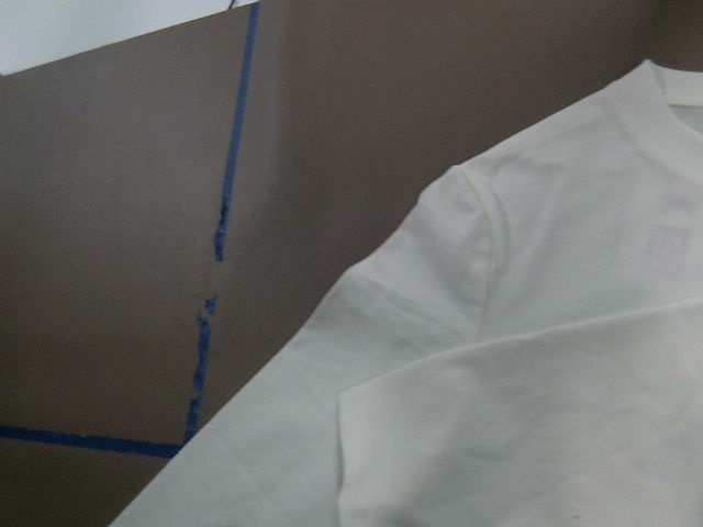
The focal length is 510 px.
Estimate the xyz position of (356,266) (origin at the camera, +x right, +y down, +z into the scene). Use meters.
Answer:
(0.002, 0.003, 0.352)

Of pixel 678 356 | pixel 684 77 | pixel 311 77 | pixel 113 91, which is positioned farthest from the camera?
pixel 113 91

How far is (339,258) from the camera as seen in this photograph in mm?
359

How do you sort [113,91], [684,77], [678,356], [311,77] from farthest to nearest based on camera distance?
[113,91] > [311,77] > [684,77] > [678,356]

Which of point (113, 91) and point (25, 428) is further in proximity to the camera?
point (113, 91)

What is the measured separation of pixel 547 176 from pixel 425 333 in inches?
4.94

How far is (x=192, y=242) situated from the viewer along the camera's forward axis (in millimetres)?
416

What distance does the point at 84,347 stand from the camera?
0.428 metres

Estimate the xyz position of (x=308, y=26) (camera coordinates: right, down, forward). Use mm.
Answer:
(-39, -204, 440)

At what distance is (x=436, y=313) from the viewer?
0.321 m

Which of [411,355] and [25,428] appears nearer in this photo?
[411,355]

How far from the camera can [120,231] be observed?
1.487 feet

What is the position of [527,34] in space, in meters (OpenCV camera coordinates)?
(0.123, -0.160, 0.357)

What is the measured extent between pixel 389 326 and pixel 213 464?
0.155m

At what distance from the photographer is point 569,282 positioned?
0.297 metres

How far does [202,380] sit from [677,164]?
1.117 feet

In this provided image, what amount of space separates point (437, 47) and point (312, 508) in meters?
0.333

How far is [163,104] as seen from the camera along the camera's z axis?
48.3 cm

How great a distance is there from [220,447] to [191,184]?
0.713ft

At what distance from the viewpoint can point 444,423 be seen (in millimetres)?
299

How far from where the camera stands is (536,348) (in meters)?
0.293

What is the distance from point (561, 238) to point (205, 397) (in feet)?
0.870

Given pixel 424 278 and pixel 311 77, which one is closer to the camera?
pixel 424 278
